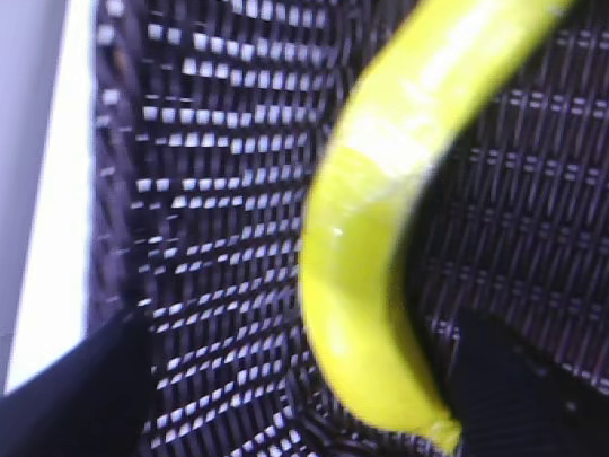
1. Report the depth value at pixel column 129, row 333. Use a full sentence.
The z-distance from the camera to pixel column 129, row 333 is 10.6 centimeters.
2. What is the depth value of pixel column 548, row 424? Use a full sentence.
From where the picture was taken, pixel column 548, row 424 is about 8.1 centimeters away.
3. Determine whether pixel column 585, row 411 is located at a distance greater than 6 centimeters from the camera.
yes
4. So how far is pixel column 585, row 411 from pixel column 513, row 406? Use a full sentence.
The segment joining pixel column 585, row 411 and pixel column 513, row 406 has a length of 1.4 centimeters.
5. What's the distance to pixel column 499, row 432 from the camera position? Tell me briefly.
The depth of pixel column 499, row 432 is 9.9 centimeters.
